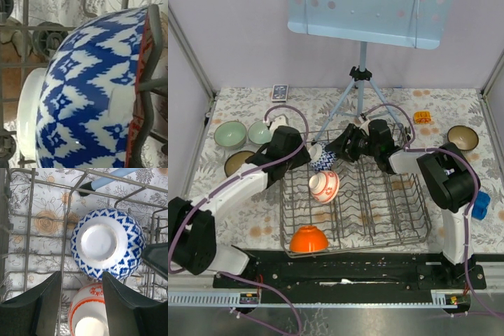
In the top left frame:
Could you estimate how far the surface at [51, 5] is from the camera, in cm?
38.9 cm.
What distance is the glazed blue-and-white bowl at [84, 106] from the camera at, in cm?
13.2 cm.
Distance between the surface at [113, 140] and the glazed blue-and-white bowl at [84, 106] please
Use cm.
1.6 cm.
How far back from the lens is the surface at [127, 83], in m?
0.128 m.
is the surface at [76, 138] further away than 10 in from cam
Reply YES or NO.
NO.
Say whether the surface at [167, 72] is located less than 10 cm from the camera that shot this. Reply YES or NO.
NO.
